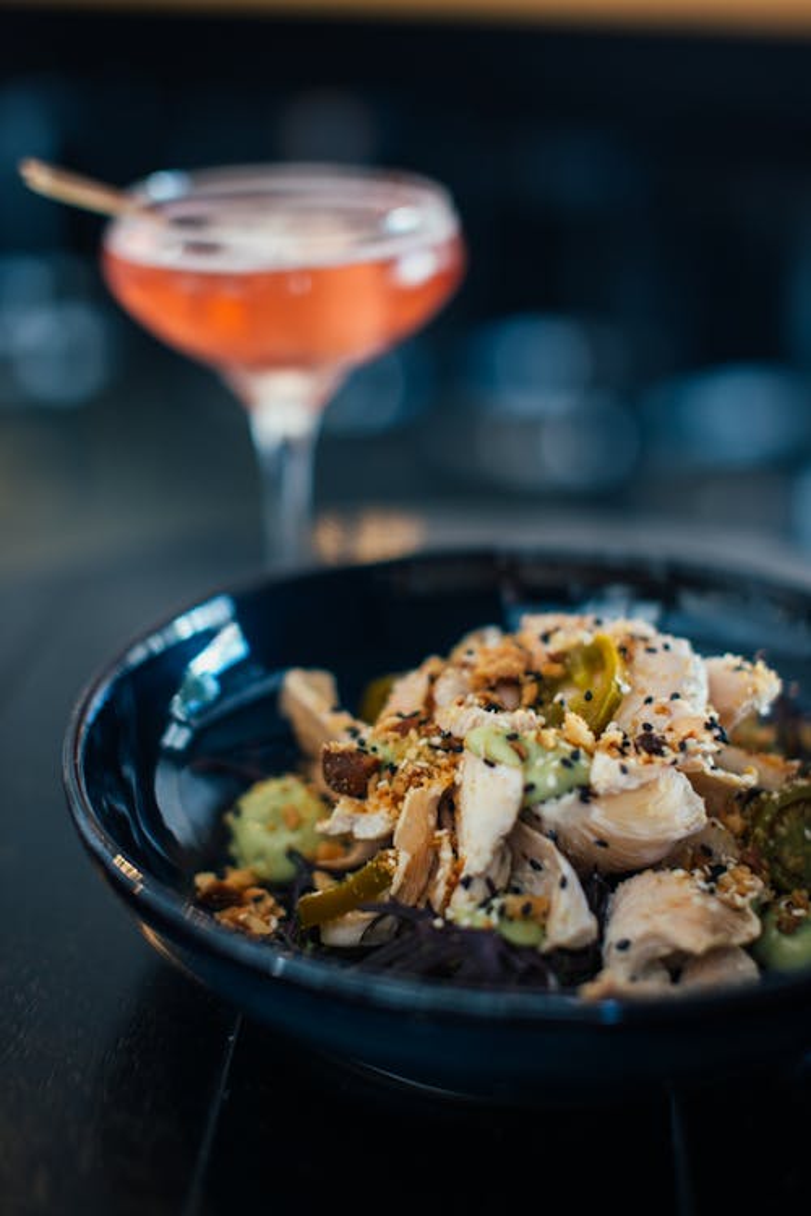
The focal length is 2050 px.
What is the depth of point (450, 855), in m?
0.448
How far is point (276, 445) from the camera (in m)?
0.658
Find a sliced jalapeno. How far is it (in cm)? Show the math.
Position in the image: (347, 892)
Edges: (300, 920), (393, 864)
Size in the image = sqrt((393 - 300)^2 + (920 - 864)^2) = 109 px
Actual size: about 2.4 cm
Distance from the camera = focal length * actual size / size in the image = 2050 * 2.4 / 109 = 45.1 cm
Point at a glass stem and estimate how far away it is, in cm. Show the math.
Position in the image: (286, 454)
Edges: (284, 372), (289, 568)
Size in the image = sqrt((289 - 284)^2 + (568 - 372)^2) = 196 px
Actual size: about 6.3 cm
Distance from the camera = focal length * actual size / size in the image = 2050 * 6.3 / 196 = 65.9 cm
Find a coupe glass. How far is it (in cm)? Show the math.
Position in the image: (284, 294)
Edges: (268, 560), (294, 164)
Size in the image = sqrt((294 - 268)^2 + (560 - 164)^2) = 397 px
Actual size: about 12.3 cm
Distance from the camera = focal length * actual size / size in the image = 2050 * 12.3 / 397 = 63.5 cm
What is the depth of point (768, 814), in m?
0.460
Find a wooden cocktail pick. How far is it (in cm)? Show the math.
Position in the image: (73, 188)
Edges: (18, 167), (132, 208)
Size in the image = sqrt((132 - 18)^2 + (208 - 167)^2) = 121 px
Actual size: about 3.6 cm
Distance from the camera = focal length * actual size / size in the image = 2050 * 3.6 / 121 = 61.0 cm
